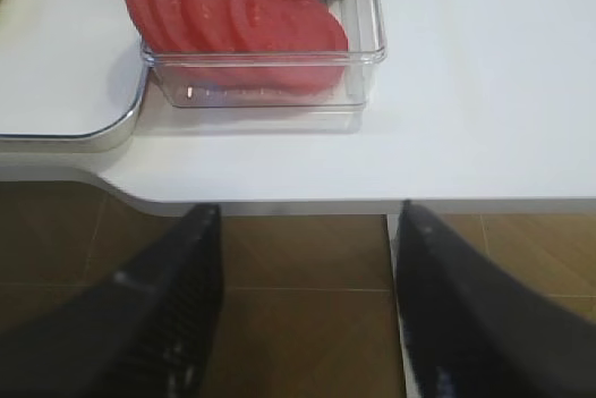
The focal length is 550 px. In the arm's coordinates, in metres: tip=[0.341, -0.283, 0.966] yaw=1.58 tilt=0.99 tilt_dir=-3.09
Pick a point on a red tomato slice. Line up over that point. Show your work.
Red tomato slice: pixel (277, 15)
Going straight down, the gripper lands at: (326, 384)
Offset right in the picture ≈ -0.027 m
Offset up in the picture ≈ 0.202 m
Picture right, in the arm's axes = (cos(yaw), sin(yaw)) = (cos(1.58), sin(1.58)) = (-0.009, 1.000)
Picture up, in the arm's axes = (-sin(yaw), cos(yaw)) = (-1.000, -0.009)
Move = offset right × picture right + offset up × picture up = -0.027 × (-0.009, 1.000) + 0.202 × (-1.000, -0.009) = (-0.202, -0.029) m
Target = tip + move = (0.341, -0.283) + (-0.202, -0.029) = (0.139, -0.312) m
Distance to move = √((-0.202)² + (-0.029)²) = 0.204 m
Lined up to begin with (within 0.02 m)? 0.204 ≥ 0.02, so no
